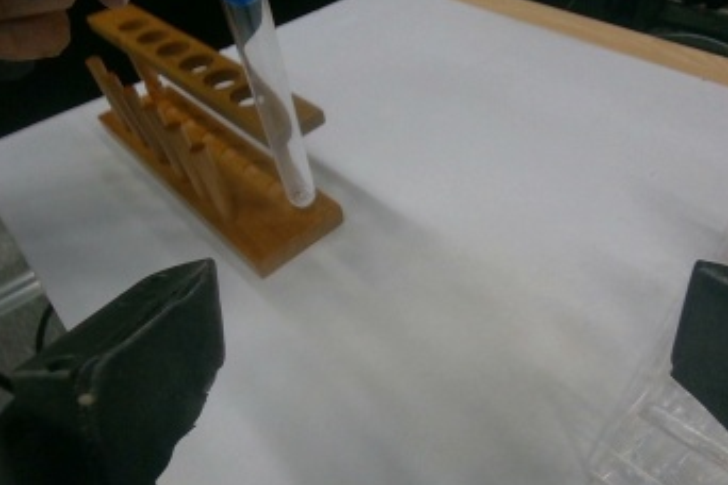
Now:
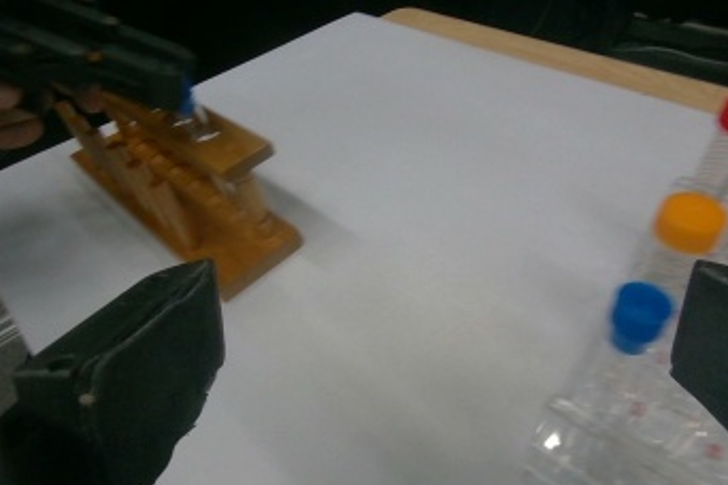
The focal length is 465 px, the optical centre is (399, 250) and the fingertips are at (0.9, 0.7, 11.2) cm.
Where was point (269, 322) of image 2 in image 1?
[309, 301]
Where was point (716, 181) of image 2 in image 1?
out of view
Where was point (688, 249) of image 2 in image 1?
out of view
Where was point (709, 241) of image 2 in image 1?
out of view
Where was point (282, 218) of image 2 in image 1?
[323, 192]
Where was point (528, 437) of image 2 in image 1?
[592, 440]
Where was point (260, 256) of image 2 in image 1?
[300, 231]
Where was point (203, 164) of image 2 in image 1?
[240, 131]
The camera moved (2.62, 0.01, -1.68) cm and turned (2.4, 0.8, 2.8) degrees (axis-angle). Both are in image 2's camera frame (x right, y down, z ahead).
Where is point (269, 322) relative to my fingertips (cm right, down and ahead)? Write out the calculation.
Match in image 1: (309, 301)
Lens distortion: small
Without the rotation = (309, 301) rotated by (-2.4, -0.8, -2.8) degrees = (305, 326)
Shift in x = 305 - 269 = 36 px
Pixels from centre = 305 - 399 = -94 px
Depth = (focal length * move right - pixels from centre * move ahead) / shift = (465 * 2.62 - (-94) * (-1.68)) / 36 = (1218.3 - 157.92) / 36 = 1060.38 / 36 = 29.5 cm
Right of the camera = (x - centre x) * depth / focal length = (269 - 399) * 29.5 / 465 = -8.2 cm
Down from the camera = (y - centre y) * depth / focal length = (322 - 250) * 29.5 / 465 = 4.6 cm
Offset = (right, down, depth) - fingertips = (-8.2, 4.6, 29.5) - (0.9, 0.7, 11.2) = (-9.1, 3.9, 18.3) cm
If I closed now, would that point be between the fingertips? no
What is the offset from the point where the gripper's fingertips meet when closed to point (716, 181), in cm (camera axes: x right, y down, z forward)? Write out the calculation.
Match in image 1: out of view, so can't triangulate
Depth: about 20.9 cm
Right of the camera: about 14.4 cm
Down from the camera: about -3.1 cm
Offset = (right, down, depth) - fingertips = (14.4, -3.1, 20.9) - (0.9, 0.7, 11.2) = (13.5, -3.8, 9.7) cm
If I closed now, would that point be between the fingertips? no
